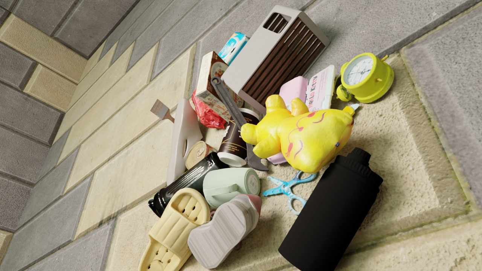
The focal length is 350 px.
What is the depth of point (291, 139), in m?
0.568
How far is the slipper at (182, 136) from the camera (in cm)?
100.5
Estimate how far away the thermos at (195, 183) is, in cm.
85.8
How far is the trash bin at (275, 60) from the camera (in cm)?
83.1
